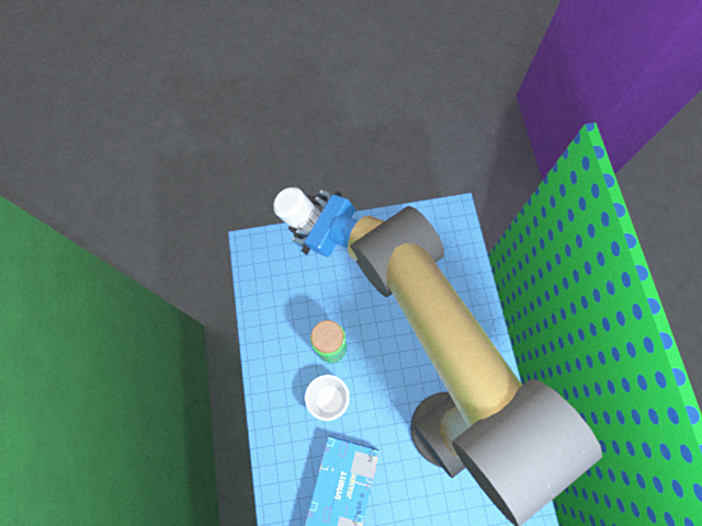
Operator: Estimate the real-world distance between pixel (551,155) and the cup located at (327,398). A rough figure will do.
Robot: 1.45 meters
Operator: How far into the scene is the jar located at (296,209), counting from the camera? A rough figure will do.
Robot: 0.88 meters
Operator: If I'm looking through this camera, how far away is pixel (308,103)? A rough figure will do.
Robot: 2.22 meters
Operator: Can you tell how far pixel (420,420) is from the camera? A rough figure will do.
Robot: 0.84 meters
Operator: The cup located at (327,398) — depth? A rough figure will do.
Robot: 0.99 meters
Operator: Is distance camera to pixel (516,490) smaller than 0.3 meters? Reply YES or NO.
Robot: NO
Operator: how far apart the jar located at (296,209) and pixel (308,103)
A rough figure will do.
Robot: 1.47 meters
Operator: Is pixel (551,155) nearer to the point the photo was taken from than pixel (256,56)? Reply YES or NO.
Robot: YES
